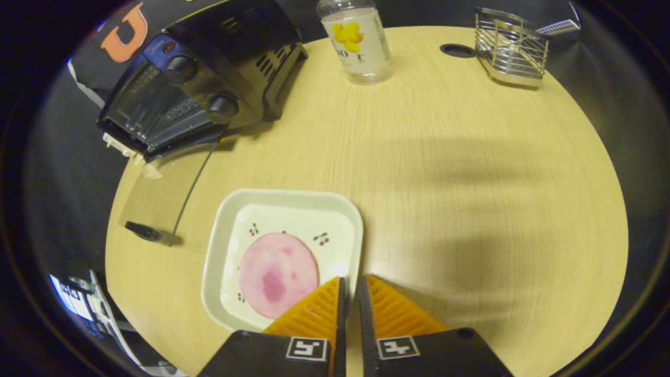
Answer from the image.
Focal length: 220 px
Which is nearer in depth, point column 490, row 166 or point column 345, row 96?
A. point column 490, row 166 B. point column 345, row 96
Answer: A
Is point column 332, row 335 farther from the camera than point column 296, row 229, or is it the other way around?
A. point column 332, row 335 B. point column 296, row 229
Answer: B
What's the distance from my viewpoint to point column 510, row 303?
A. 10cm B. 20cm
Answer: A
how far apart point column 490, row 166 and point column 278, row 262
A. 19cm B. 41cm
Answer: A
Say the depth of point column 278, row 262.
A. 16cm B. 35cm
Answer: A
How far away does point column 328, row 217 sit from the point where this was shot?
A. 17cm B. 30cm
Answer: A
Say how far point column 332, row 335 is from point column 345, row 96.
A. 24cm B. 15cm
Answer: A
